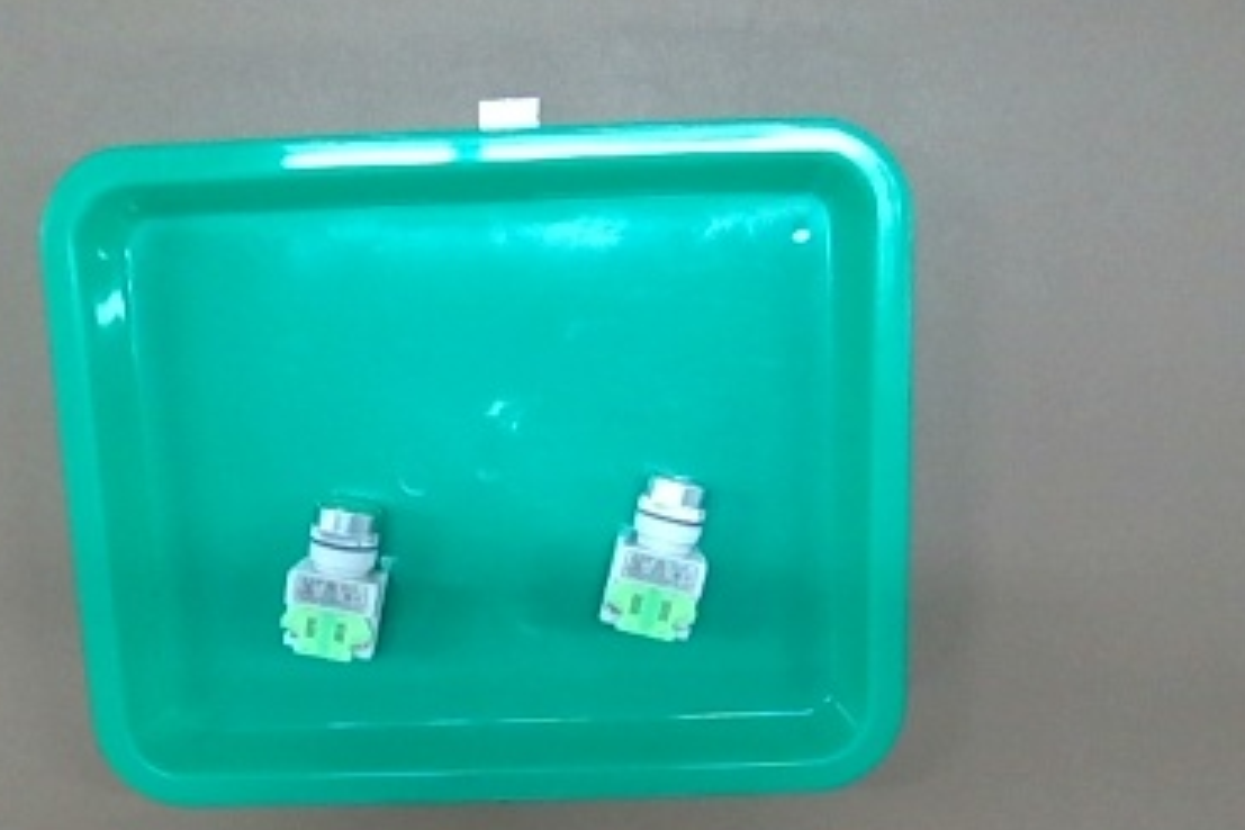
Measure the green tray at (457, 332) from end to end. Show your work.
Real size: about 32.9 cm
Endpoints: (65, 479), (905, 452)
Apparent size = sqrt((905 - 65)^2 + (479 - 452)^2) = 840 px
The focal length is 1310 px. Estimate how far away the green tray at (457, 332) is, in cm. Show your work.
Depth = focal length * real size / apparent size = 1310 * 32.9 / 840 = 51.3 cm
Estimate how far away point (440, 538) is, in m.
0.55
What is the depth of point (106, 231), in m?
0.51
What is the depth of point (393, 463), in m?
0.54
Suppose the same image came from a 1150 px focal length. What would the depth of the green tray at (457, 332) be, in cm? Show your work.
Depth = focal length * real size / apparent size = 1150 * 32.9 / 840 = 45.0 cm
